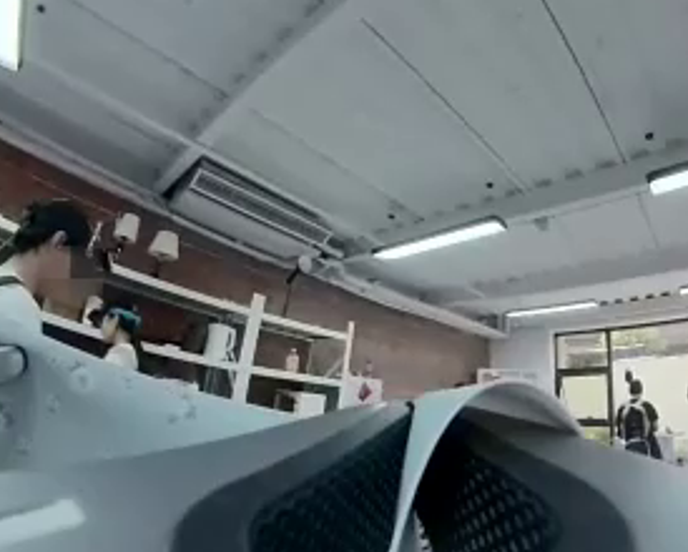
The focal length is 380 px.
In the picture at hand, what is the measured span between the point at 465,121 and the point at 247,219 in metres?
1.989

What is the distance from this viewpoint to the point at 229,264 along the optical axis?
3722 millimetres

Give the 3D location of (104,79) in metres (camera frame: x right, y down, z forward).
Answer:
(-1.649, -1.233, 2.200)

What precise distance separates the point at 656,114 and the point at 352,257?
3.064m

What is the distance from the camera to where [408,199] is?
3.013 m

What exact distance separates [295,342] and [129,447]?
383.0cm

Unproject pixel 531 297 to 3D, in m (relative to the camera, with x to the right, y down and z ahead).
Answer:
(2.379, 0.322, 4.500)

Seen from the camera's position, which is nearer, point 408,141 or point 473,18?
point 473,18

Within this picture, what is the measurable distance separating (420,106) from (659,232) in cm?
271.6

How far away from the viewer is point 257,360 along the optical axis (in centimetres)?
373.5

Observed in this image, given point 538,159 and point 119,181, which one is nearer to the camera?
point 538,159

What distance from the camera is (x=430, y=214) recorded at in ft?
10.510

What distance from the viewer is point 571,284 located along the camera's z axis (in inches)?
155.22

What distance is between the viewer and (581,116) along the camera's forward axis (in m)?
1.780

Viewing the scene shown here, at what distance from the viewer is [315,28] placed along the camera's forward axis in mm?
1408

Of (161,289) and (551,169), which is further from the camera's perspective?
(161,289)

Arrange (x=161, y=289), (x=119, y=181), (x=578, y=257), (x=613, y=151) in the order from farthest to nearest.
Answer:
(x=578, y=257) > (x=119, y=181) > (x=161, y=289) > (x=613, y=151)

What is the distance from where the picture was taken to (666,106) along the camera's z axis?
1.509 m

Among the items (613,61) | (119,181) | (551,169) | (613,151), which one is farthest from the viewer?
(119,181)

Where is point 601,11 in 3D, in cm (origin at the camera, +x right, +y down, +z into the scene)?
(108.5, -115.1, 115.9)

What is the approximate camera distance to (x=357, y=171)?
109.10 inches

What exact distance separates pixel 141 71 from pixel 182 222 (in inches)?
59.12

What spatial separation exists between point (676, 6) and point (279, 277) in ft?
12.748
